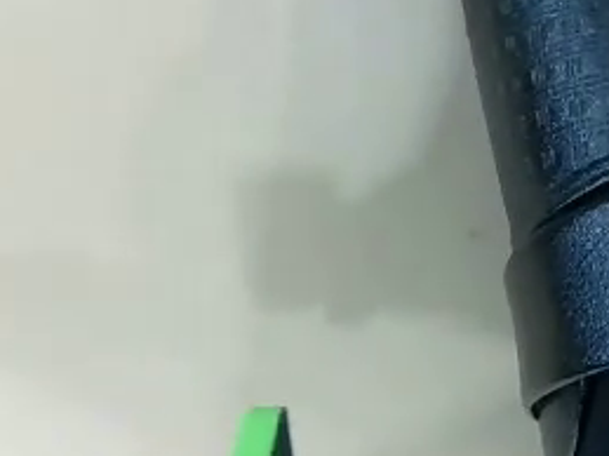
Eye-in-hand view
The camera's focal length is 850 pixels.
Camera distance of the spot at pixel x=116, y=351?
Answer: 8.7 inches.
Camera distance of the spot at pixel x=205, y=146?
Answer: 7.7 inches.
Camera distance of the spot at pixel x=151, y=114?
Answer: 7.7 inches.
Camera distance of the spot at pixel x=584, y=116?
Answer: 4.5 inches.
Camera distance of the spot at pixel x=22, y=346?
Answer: 8.9 inches.
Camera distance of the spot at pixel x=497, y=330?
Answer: 7.9 inches.
